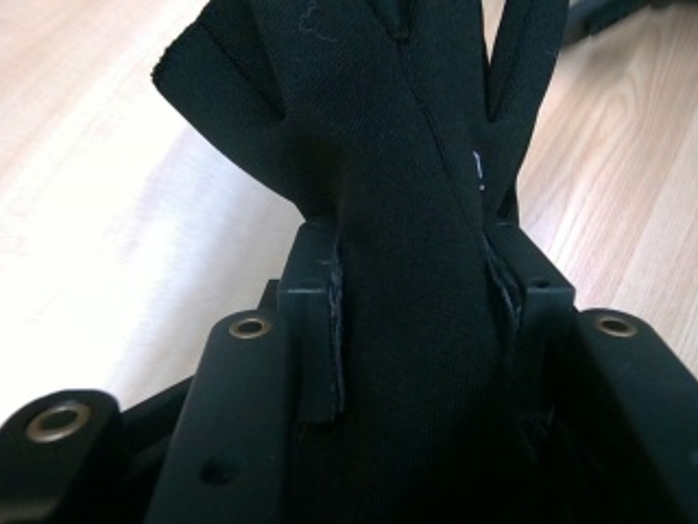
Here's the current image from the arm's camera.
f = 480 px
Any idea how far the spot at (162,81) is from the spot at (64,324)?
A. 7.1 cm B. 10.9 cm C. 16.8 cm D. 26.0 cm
B
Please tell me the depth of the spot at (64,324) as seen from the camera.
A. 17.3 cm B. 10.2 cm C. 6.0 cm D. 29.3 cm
A
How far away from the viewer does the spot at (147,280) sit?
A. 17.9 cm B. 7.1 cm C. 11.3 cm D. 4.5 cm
A
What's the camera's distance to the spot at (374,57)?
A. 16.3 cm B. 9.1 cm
B
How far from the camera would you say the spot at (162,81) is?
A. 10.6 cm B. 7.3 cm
A
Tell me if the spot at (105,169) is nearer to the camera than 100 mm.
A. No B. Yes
A
